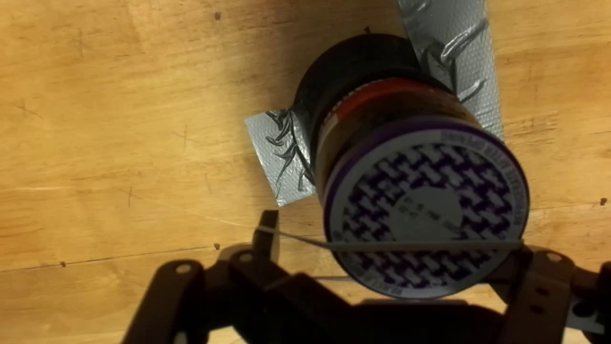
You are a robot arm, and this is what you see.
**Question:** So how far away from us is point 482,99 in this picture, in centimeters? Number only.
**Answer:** 23.3

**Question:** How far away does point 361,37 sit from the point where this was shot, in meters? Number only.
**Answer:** 0.219

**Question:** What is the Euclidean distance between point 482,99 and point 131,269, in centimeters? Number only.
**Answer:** 30.4

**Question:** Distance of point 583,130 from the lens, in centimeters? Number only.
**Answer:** 24.0

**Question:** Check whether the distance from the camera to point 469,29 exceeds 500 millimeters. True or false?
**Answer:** false

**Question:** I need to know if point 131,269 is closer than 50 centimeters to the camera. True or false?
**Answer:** true

